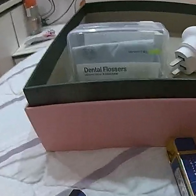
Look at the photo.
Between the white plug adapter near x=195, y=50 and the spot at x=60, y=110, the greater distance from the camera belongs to the white plug adapter near x=195, y=50.
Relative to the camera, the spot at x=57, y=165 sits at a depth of 14cm.
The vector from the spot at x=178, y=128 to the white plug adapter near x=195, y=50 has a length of 10cm.
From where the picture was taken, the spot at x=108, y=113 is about 13cm away.
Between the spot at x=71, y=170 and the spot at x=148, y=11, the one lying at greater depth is the spot at x=148, y=11.
